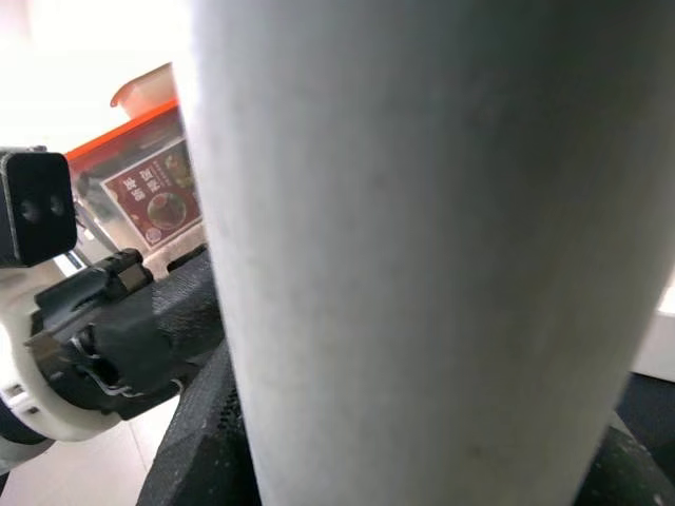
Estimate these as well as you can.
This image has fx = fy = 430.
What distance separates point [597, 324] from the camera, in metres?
0.050 metres
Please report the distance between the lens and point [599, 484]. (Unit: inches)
2.5 inches
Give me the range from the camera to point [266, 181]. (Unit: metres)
0.047 metres
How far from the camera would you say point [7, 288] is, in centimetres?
14.2 centimetres
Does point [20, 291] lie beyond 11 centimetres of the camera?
Yes
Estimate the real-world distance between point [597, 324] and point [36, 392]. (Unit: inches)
6.2 inches
